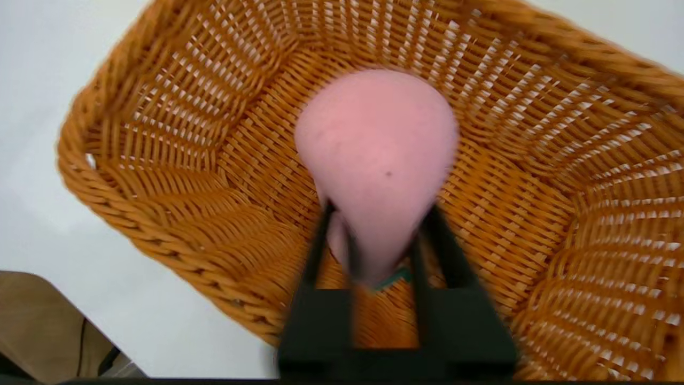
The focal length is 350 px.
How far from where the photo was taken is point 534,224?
0.28 m

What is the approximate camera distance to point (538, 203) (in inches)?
11.23

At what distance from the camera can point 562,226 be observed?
279 millimetres

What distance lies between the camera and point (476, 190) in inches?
11.48

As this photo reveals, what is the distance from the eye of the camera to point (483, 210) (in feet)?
0.94
